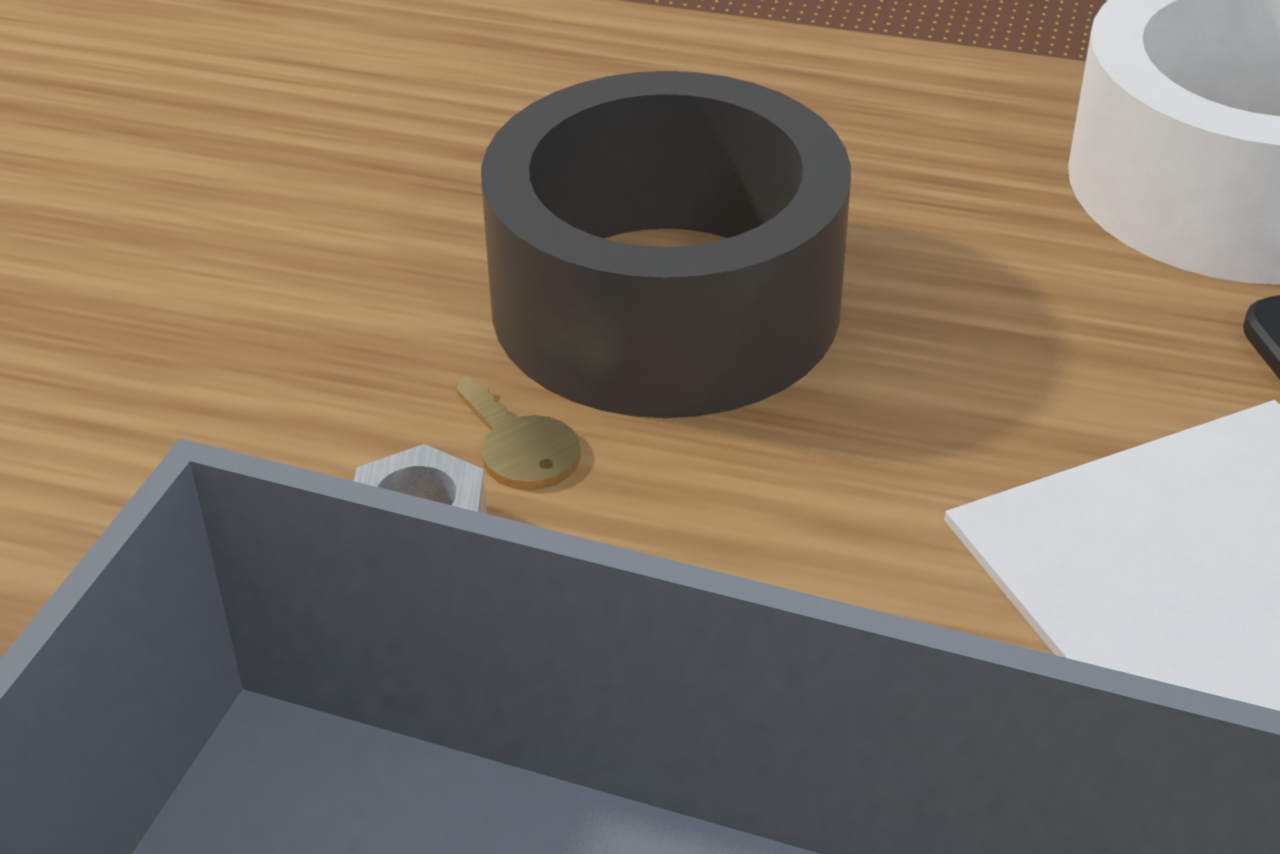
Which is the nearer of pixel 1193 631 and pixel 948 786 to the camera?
pixel 948 786

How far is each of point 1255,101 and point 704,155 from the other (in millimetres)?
194

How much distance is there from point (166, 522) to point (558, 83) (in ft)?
0.989

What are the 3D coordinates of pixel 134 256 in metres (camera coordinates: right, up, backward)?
(-0.154, 0.052, -0.563)

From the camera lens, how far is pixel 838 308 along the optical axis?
52.6cm

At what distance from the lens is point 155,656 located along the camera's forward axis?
15.19 inches

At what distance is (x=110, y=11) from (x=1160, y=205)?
1.257 feet

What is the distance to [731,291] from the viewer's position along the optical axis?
479 mm

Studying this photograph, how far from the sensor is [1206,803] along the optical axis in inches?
13.49

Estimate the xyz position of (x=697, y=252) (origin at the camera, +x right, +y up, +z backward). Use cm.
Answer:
(1.5, 4.5, -48.0)

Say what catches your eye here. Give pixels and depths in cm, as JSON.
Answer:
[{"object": "tile", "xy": [1151, 557], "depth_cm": 45.8}, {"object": "key", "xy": [521, 443], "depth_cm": 49.2}]

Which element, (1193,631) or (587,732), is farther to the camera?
(1193,631)

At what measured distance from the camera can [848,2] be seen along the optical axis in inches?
80.80

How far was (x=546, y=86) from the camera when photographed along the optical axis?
63.5 centimetres

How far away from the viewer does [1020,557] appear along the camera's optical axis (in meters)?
0.459

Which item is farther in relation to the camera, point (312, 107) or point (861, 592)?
point (312, 107)

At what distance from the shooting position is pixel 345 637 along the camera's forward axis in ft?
1.320

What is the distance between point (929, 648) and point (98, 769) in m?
0.169
